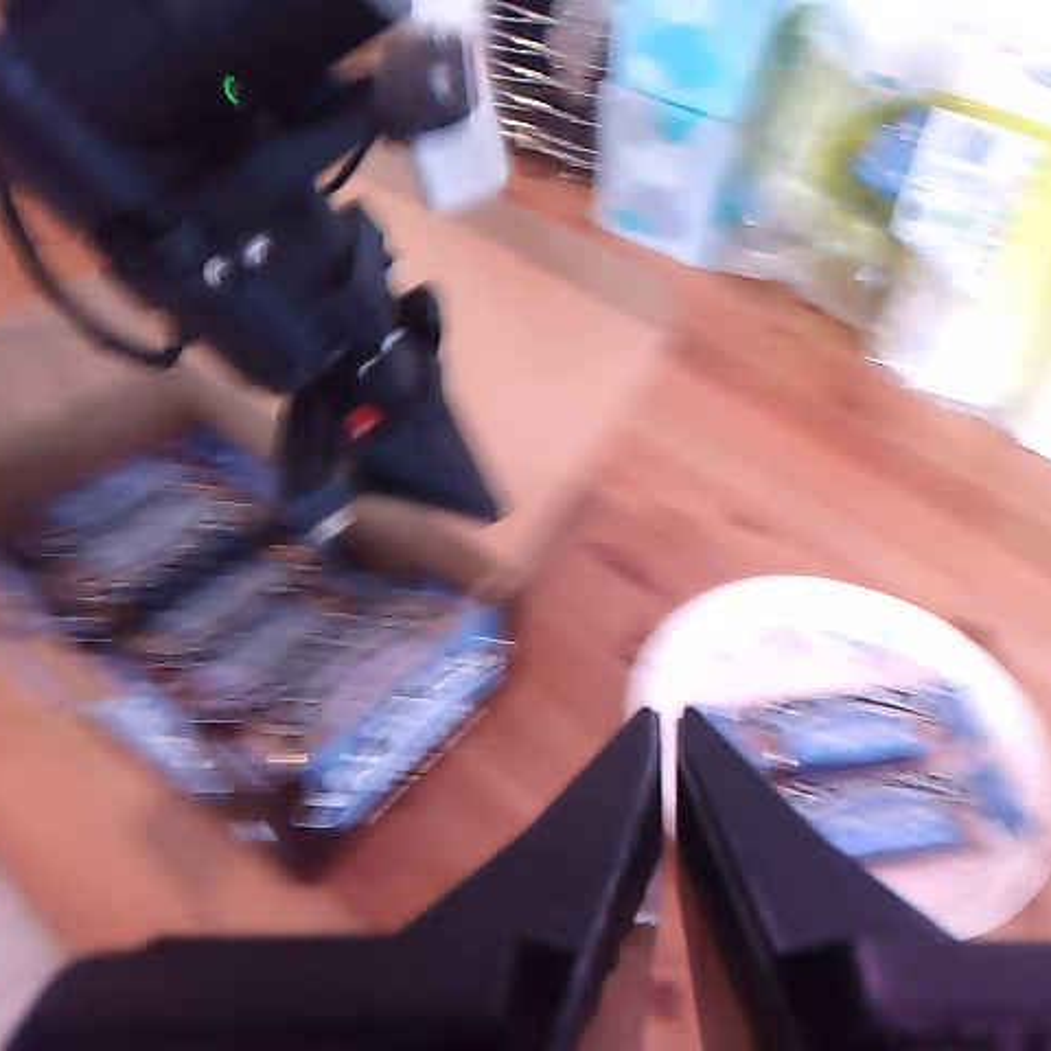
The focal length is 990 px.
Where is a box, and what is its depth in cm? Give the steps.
Pixel: (668, 158)
Opposite edges: (636, 241), (681, 108)
Apparent span = sqrt((681 - 636)**2 + (241 - 108)**2) = 140 px
True span ~ 11.8 cm
Depth = focal length * true span / apparent span = 990 * 11.8 / 140 = 83.4 cm
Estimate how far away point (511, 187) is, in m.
0.872
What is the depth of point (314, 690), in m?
0.420
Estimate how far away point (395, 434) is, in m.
0.301
